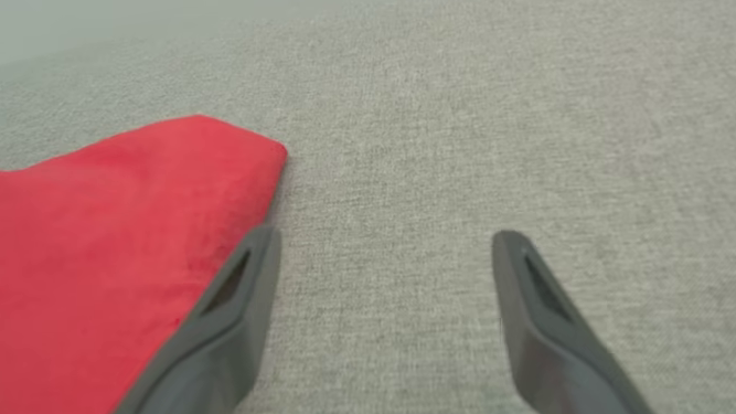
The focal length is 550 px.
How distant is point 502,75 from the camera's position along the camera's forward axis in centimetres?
23.6

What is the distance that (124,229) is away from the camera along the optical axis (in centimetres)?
17.4

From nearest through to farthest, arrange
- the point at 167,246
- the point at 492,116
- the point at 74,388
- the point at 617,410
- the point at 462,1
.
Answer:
the point at 617,410
the point at 74,388
the point at 167,246
the point at 492,116
the point at 462,1

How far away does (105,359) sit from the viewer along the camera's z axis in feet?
0.47

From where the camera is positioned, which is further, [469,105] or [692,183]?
[469,105]

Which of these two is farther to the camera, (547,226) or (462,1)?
(462,1)

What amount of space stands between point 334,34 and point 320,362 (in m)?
0.22

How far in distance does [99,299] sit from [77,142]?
0.524ft

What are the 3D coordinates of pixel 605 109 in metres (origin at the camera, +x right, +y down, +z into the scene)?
(0.091, -0.037, 0.203)

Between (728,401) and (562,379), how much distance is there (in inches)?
2.95

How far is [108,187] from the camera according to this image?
0.19 m

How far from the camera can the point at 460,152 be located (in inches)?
7.99

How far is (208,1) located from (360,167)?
59.0 centimetres

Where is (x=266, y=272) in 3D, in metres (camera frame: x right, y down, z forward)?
(-0.018, 0.011, 0.095)

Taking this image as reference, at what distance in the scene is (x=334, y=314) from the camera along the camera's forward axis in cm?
16.3

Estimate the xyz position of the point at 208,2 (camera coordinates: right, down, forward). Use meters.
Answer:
(-0.206, -0.264, 0.709)

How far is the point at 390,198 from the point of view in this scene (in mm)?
193

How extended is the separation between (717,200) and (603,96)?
66mm

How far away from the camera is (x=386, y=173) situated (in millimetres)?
204

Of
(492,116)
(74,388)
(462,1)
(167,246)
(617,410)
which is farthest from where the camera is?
(462,1)

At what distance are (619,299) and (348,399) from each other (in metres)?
0.08

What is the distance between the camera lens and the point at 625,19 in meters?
0.25
